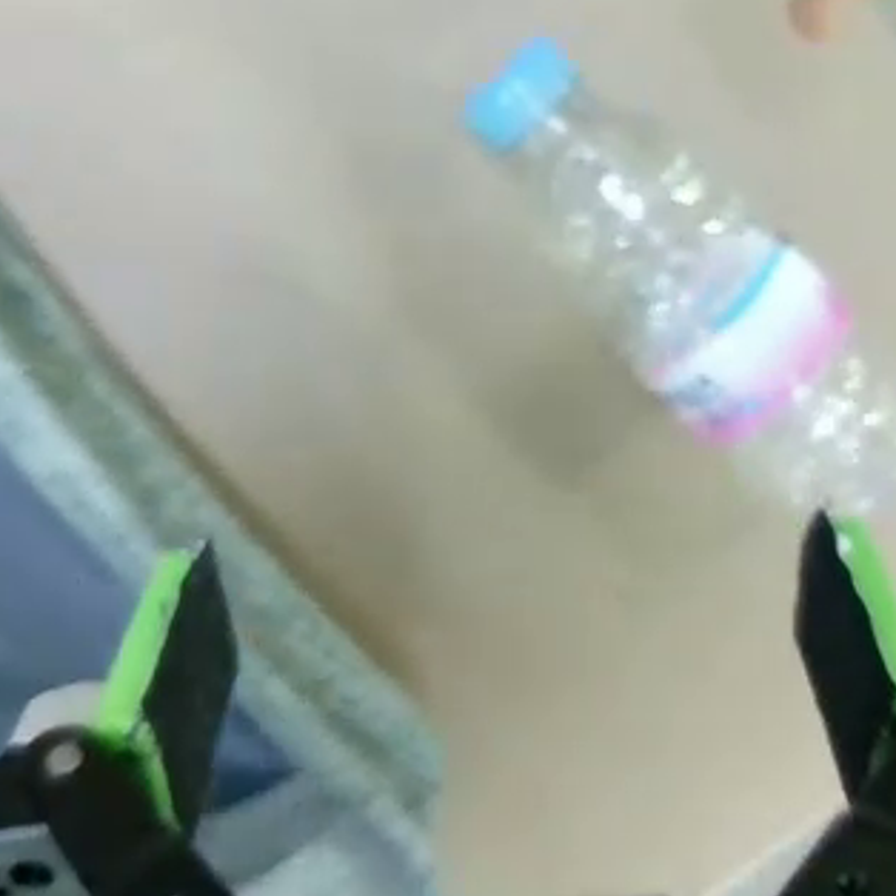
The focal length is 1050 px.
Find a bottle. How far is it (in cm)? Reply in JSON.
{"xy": [726, 321], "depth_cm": 26.8}
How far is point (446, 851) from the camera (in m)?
0.318
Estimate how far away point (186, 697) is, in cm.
11.7
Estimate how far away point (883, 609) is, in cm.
11.0
